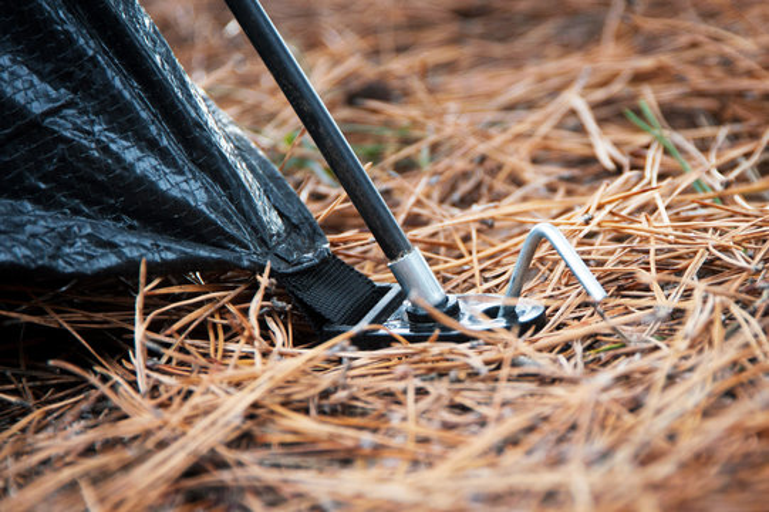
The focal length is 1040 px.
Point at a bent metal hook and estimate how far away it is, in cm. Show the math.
Position in the image: (563, 253)
Edges: (516, 263), (589, 269)
Size in pixels = √((589 - 516)² + (269 - 263)²) = 73 px
Physical size ≈ 2.2 cm
Depth = focal length · physical size / size in pixels = 1040 · 2.2 / 73 = 31.3 cm
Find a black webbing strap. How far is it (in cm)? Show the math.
Position in the image: (333, 292)
Edges: (279, 279), (378, 300)
Size in pixels = √((378 - 279)² + (300 - 279)²) = 101 px
Physical size ≈ 3.3 cm
Depth = focal length · physical size / size in pixels = 1040 · 3.3 / 101 = 34.0 cm
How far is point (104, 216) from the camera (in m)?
0.323
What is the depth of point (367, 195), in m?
0.327
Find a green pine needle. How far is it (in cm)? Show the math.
Position in the image: (664, 141)
Edges: (628, 108), (718, 204)
Size in pixels = √((718 - 628)² + (204 - 108)²) = 132 px
Physical size ≈ 5.7 cm
Depth = focal length · physical size / size in pixels = 1040 · 5.7 / 132 = 44.9 cm
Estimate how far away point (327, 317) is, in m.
0.330
